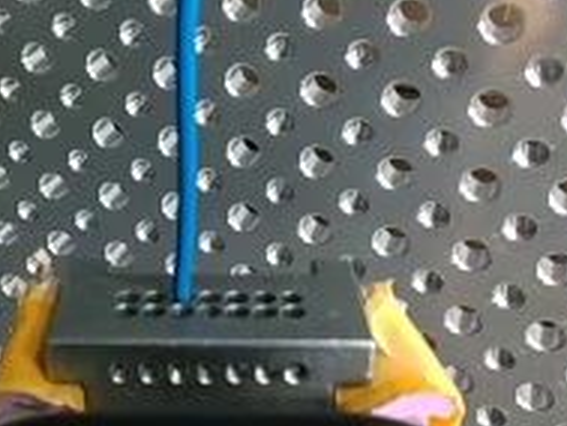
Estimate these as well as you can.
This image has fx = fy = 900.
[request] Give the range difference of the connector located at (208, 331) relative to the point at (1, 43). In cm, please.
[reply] -12.0
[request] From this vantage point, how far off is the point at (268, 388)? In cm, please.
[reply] 12.4
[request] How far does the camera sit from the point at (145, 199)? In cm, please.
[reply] 25.6
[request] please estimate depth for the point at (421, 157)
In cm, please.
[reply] 22.4
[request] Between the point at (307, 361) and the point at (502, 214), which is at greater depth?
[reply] point at (502, 214)
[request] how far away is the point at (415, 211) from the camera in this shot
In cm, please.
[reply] 23.3
